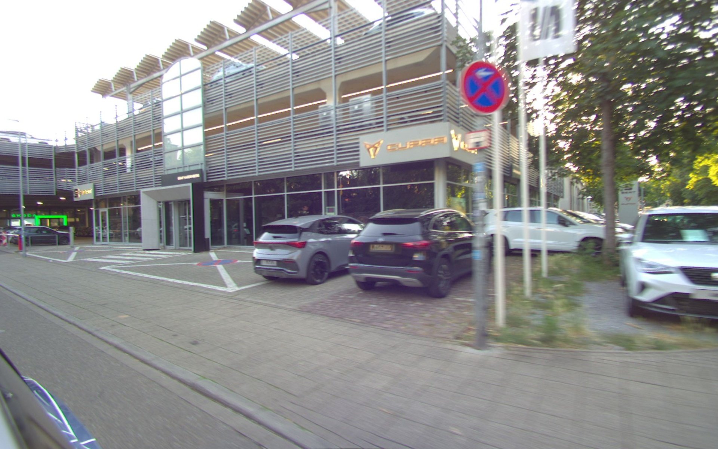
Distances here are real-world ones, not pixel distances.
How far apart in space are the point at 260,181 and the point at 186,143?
474cm

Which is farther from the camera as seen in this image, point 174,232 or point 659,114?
point 174,232

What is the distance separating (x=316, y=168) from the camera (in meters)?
15.0

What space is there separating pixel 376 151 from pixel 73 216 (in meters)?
78.0

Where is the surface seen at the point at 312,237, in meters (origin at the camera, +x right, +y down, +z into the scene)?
(-0.93, 0.32, 8.50)

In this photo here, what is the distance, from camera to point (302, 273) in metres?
8.08

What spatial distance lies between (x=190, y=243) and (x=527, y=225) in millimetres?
16929

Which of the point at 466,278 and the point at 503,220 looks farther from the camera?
the point at 503,220

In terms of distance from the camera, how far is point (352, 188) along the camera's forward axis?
14.2 meters

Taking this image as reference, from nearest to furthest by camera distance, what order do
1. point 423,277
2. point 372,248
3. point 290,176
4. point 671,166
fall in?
point 423,277 → point 372,248 → point 290,176 → point 671,166

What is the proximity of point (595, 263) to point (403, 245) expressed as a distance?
5.66 m

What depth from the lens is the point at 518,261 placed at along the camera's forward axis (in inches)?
427

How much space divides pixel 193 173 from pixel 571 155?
15.8 m

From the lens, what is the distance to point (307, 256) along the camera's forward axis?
26.9 ft

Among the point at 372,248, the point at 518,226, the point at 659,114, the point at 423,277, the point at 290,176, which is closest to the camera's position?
the point at 423,277

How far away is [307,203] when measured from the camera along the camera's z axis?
123 ft

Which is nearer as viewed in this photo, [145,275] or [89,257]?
[145,275]

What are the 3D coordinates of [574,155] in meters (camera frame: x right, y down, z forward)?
(6.95, -2.07, 11.74)

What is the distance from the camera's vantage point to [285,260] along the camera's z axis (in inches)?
322

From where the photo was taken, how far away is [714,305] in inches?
170

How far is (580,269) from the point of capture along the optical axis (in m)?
8.98

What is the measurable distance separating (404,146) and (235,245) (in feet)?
33.7

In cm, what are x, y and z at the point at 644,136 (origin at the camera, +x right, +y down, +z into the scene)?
(871, -251, 1117)
